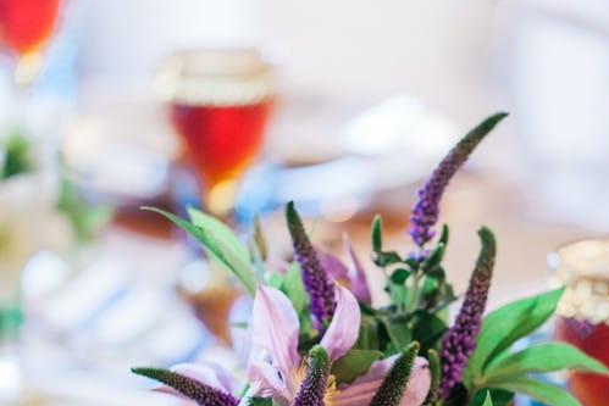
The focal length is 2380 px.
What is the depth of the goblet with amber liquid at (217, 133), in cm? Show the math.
Edge pixels: (220, 49), (220, 217)
Physical size ≈ 11.1 cm
Size in pixels = 217 - 49 = 168 px
Depth = focal length · physical size / size in pixels = 2380 · 11.1 / 168 = 157.2 cm
